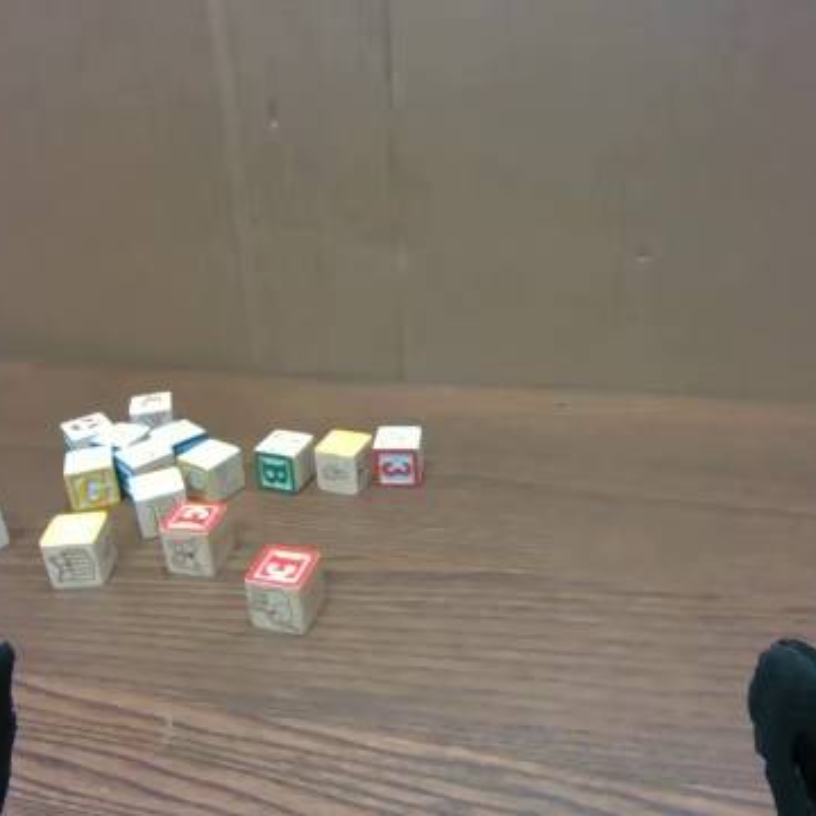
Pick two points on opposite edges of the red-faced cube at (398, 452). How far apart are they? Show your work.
Actual size ≈ 3.9 cm
Edge pixels: (398, 427), (398, 486)
Apparent size = 486 - 427 = 59 px
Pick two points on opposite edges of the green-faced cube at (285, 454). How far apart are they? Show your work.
Actual size ≈ 3.9 cm
Edge pixels: (285, 431), (285, 490)
Apparent size = 490 - 431 = 59 px
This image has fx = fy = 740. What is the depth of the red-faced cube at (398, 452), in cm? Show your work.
Distance = focal length · actual size / apparent size = 740 · 3.9 / 59 = 48.9 cm
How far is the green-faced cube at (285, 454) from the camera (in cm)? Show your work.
Distance = focal length · actual size / apparent size = 740 · 3.9 / 59 = 48.9 cm
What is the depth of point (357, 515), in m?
0.47
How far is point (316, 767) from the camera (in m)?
0.30
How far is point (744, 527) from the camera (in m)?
0.43
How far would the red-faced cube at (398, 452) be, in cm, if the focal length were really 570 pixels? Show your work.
Distance = focal length · actual size / apparent size = 570 · 3.9 / 59 = 37.7 cm
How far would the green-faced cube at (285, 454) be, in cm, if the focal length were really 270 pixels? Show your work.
Distance = focal length · actual size / apparent size = 270 · 3.9 / 59 = 17.8 cm
